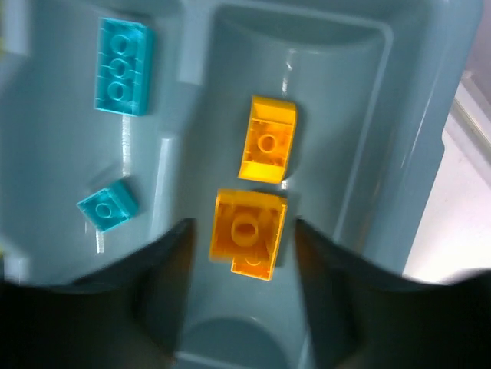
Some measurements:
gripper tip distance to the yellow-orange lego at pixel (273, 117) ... 9.4 cm.
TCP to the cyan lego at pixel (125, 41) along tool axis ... 13.3 cm.
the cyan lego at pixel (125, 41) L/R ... Left.
